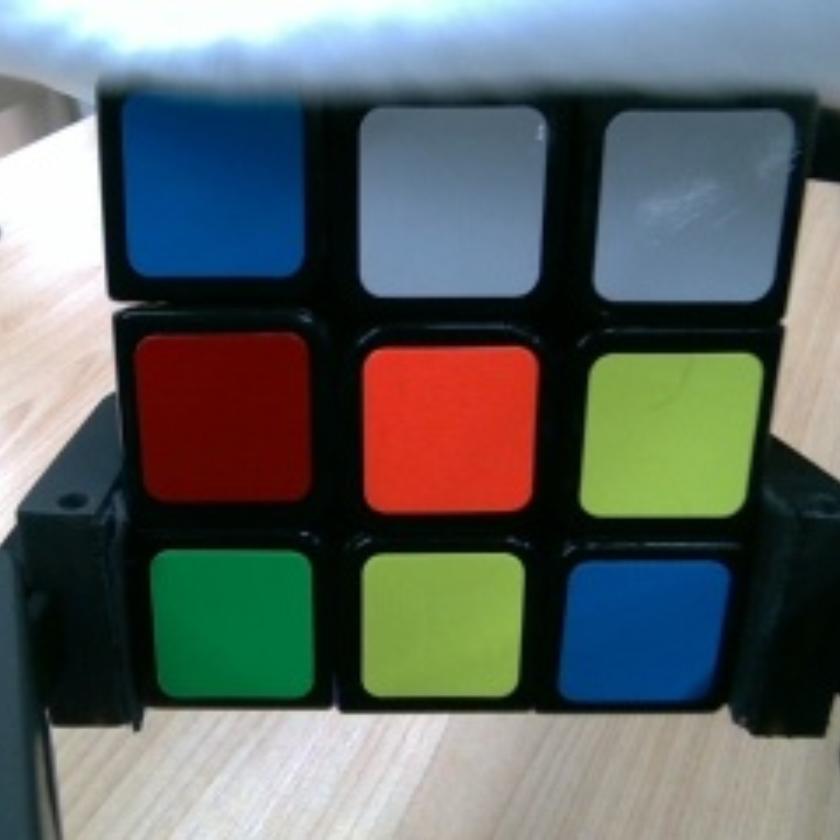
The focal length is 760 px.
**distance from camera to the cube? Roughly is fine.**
Looking through the camera, the cube is about 7 cm away.

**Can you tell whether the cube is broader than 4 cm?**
no

